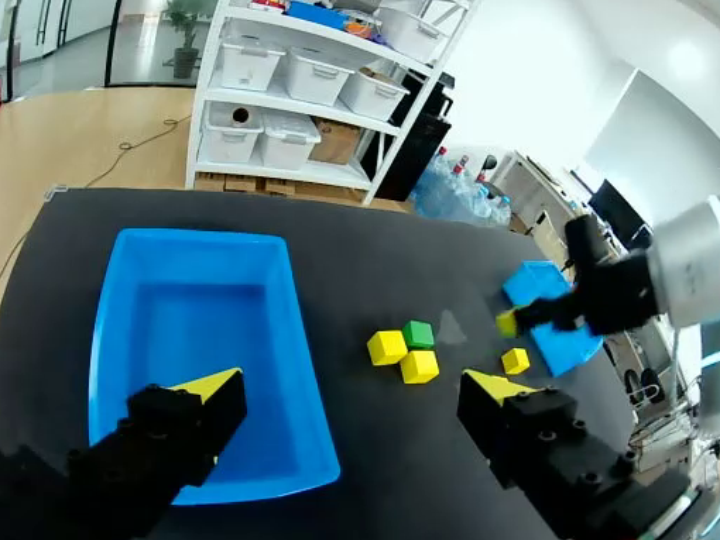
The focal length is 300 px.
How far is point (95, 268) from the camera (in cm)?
24.6
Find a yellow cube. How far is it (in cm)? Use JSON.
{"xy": [386, 344], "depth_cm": 31.4}
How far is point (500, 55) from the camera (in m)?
1.691
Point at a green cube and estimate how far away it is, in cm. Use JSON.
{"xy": [417, 333], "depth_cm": 34.2}
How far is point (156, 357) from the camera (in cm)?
22.5
